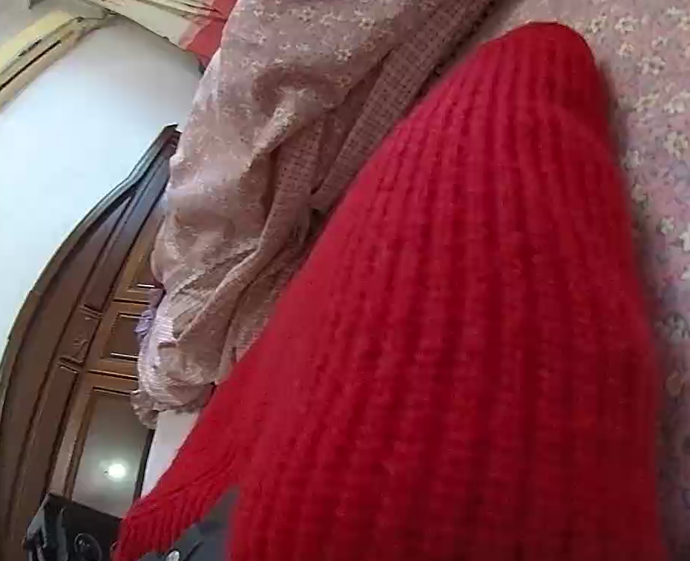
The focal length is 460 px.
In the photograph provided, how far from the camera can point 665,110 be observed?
0.120 m

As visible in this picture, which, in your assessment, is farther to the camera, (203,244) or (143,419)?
(143,419)

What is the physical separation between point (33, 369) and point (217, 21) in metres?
1.828

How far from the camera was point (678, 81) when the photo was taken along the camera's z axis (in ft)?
0.384

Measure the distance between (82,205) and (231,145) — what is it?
148.4 cm

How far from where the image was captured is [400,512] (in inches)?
2.26

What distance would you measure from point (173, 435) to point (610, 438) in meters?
0.939

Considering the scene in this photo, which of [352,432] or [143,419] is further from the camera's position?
[143,419]

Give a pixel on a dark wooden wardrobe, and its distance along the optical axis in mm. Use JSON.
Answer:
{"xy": [71, 346], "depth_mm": 1250}

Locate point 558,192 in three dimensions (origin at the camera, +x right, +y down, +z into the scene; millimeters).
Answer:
(47, -22, 95)

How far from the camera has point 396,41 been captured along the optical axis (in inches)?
11.93

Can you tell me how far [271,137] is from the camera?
1.130ft

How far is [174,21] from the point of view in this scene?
2059 mm

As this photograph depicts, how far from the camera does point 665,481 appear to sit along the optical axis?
3.19 inches

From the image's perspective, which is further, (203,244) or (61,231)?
(61,231)

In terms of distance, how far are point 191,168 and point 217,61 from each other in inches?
4.94

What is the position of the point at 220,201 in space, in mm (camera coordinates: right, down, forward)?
(-118, -77, 417)

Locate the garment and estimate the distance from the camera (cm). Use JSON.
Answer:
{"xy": [464, 346], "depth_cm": 7.1}

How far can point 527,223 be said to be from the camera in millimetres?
87
